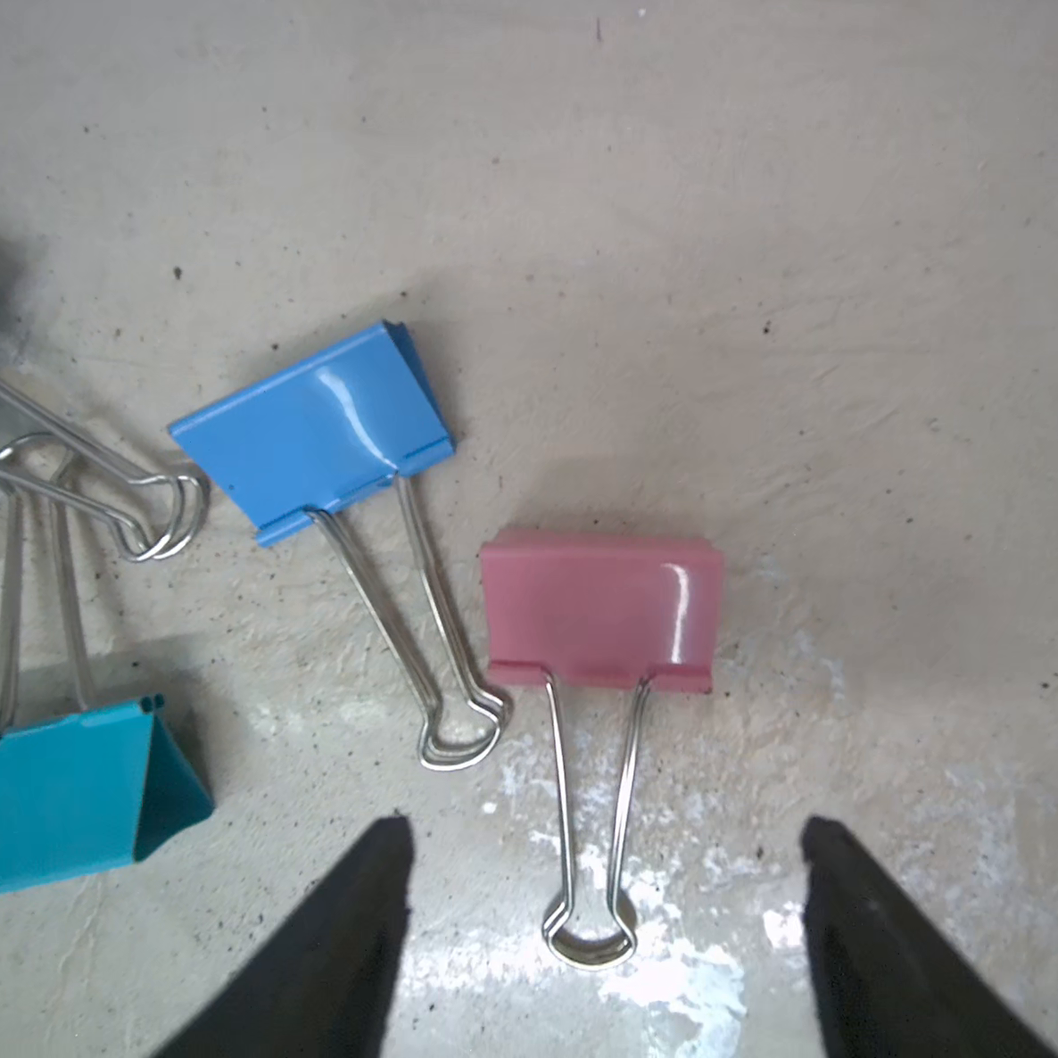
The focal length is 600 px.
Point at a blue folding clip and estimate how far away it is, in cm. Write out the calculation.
Location: (334, 431)
Edges: (283, 370), (473, 764)
Apparent size = sqrt((473 - 283)^2 + (764 - 370)^2) = 437 px
Physical size ≈ 9.6 cm
Distance from the camera = focal length * physical size / apparent size = 600 * 9.6 / 437 = 13.2 cm
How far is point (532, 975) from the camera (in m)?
0.15
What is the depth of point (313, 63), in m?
0.15
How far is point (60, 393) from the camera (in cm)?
15.3
